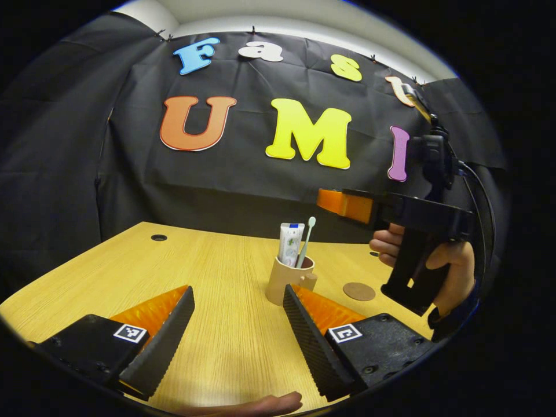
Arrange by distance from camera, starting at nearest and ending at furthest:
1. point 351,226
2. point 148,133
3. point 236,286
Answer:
point 236,286 < point 148,133 < point 351,226

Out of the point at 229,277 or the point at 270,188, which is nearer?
the point at 229,277

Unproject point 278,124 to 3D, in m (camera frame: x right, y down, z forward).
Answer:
(0.016, -0.389, 0.694)

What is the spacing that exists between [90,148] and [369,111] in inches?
52.26

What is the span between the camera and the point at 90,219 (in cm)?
49.5

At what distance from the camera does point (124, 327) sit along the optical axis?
4.9cm

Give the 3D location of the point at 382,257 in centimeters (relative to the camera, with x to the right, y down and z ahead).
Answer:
(15.1, 7.5, 22.3)

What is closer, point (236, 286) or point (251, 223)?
point (236, 286)

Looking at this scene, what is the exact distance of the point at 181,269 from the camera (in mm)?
368

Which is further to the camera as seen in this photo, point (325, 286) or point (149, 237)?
point (149, 237)

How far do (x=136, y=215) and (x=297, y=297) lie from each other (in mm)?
808

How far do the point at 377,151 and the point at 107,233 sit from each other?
1363 mm

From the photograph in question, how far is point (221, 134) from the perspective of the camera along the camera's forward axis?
66.9cm

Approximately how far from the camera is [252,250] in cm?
59.3

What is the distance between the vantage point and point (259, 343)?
20.3cm

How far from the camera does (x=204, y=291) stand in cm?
30.7

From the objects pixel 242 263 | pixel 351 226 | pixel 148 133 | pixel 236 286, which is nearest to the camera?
pixel 236 286

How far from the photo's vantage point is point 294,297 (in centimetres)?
12.7

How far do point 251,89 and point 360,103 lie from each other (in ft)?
1.77

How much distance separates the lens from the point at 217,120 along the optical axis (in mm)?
659

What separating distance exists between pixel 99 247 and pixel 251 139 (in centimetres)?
69.3

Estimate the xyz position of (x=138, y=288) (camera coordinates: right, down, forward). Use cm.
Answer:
(-25.1, 17.4, 24.1)

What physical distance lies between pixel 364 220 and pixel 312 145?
63.9cm
